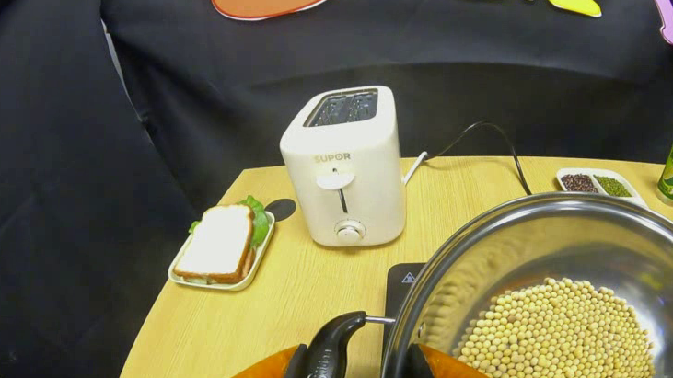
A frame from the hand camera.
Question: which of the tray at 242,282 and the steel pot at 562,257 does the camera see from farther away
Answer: The tray

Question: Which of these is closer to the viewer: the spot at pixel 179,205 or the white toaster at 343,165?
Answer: The white toaster at 343,165

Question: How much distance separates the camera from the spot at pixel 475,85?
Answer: 46.0 centimetres

